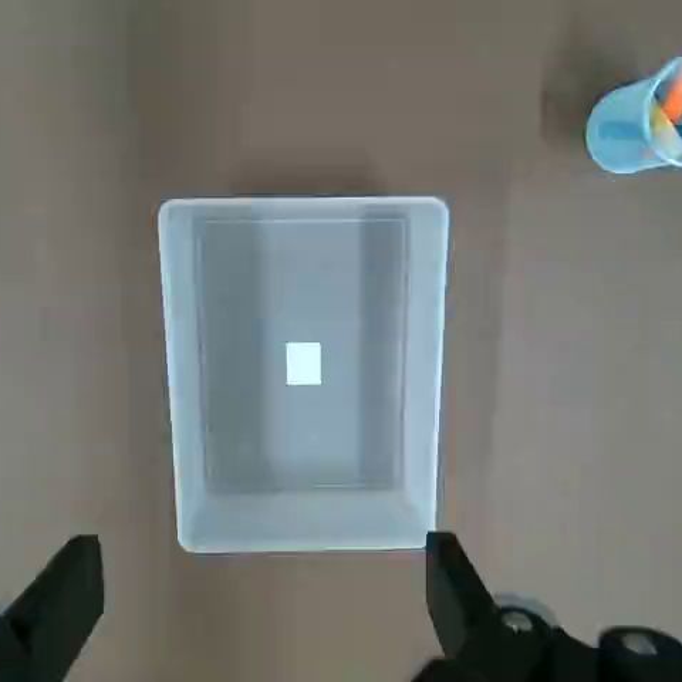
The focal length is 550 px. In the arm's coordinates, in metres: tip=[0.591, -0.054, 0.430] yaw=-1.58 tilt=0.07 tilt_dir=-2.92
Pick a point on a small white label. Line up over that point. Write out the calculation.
Small white label: at (304, 363)
Going straight down, the gripper lands at: (285, 322)
Offset right in the picture ≈ 0.019 m
Offset up in the picture ≈ -0.044 m
Picture right, in the arm's axes = (cos(yaw), sin(yaw)) = (cos(-1.58), sin(-1.58)) = (-0.009, -1.000)
Picture up, in the arm's axes = (-sin(yaw), cos(yaw)) = (1.000, -0.009)
Move = offset right × picture right + offset up × picture up = 0.019 × (-0.009, -1.000) + (-0.044) × (1.000, -0.009) = (-0.044, -0.019) m
Target = tip + move = (0.591, -0.054) + (-0.044, -0.019) = (0.547, -0.073) m
Distance to move = √((-0.044)² + (-0.019)²) = 0.048 m
Lined up before the move (within 0.02 m)? 0.048 ≥ 0.02, so no
